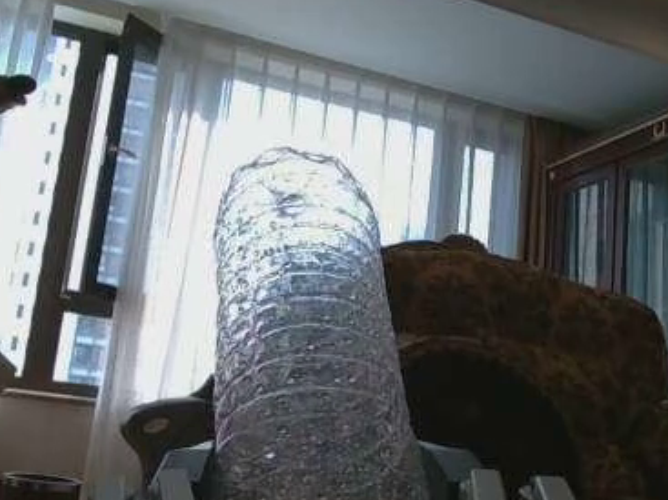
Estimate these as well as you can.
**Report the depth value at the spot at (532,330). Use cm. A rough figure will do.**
169

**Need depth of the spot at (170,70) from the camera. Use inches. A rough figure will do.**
134

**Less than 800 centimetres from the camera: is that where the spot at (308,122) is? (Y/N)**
Y

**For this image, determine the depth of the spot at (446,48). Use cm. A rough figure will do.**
346

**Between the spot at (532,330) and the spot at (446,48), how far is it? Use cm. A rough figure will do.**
211

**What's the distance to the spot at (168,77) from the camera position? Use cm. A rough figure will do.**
338

